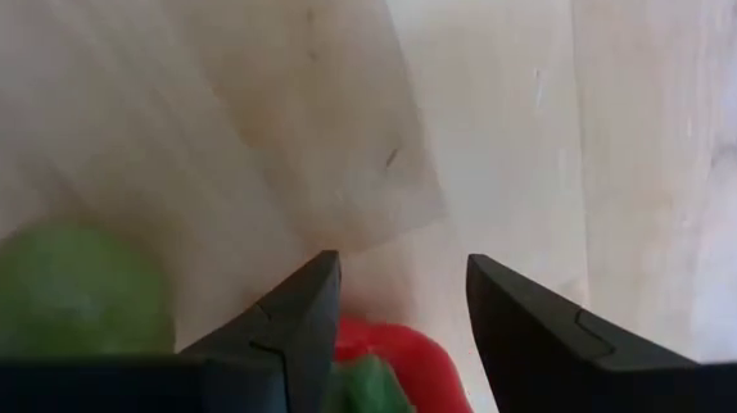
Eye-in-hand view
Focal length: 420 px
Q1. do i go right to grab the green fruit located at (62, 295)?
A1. nope

